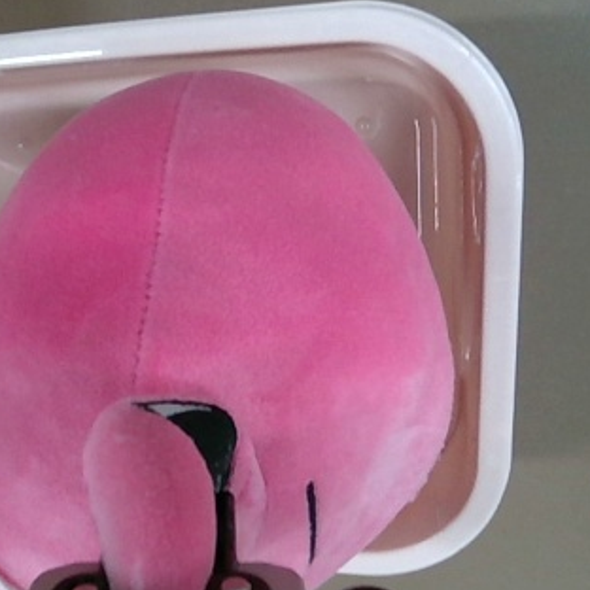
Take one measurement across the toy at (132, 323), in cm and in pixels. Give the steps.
Physical size ≈ 12.4 cm
Endpoints: (10, 201), (357, 548)
Size in the image = sqrt((357 - 10)^2 + (548 - 201)^2) = 491 px
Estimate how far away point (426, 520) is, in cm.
30.6
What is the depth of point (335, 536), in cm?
17.0
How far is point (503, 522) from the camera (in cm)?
45.1
